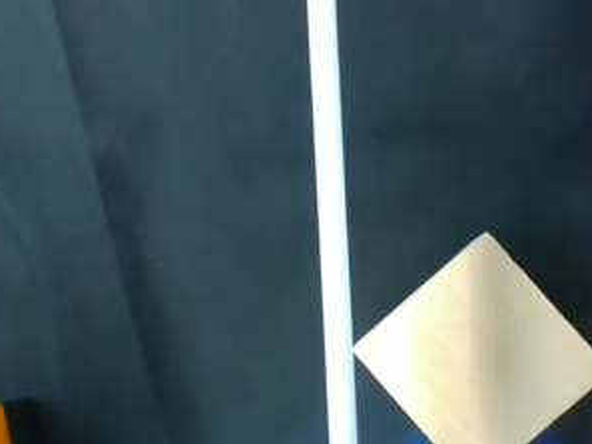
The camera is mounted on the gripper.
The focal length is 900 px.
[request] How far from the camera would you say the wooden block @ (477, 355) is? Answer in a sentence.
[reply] Seen from the camera, the wooden block @ (477, 355) lies at a depth of 28.8 cm.
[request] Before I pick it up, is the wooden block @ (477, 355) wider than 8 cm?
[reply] no
